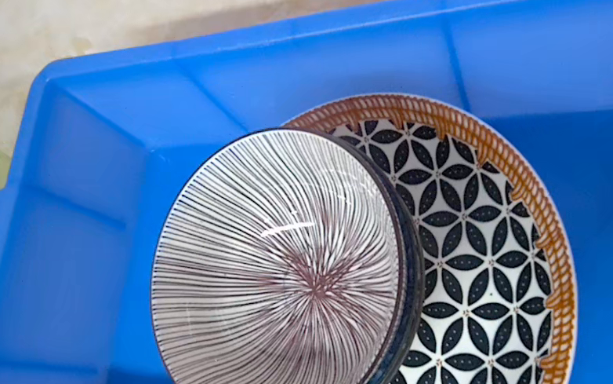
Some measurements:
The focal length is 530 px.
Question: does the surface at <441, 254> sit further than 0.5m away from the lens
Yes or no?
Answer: no

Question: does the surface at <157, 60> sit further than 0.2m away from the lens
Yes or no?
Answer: yes

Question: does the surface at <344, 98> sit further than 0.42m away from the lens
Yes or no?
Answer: no

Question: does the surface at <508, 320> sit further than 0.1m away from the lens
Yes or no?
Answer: yes

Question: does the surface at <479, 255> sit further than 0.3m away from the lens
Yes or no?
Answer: no

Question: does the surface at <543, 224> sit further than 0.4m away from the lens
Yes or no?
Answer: no

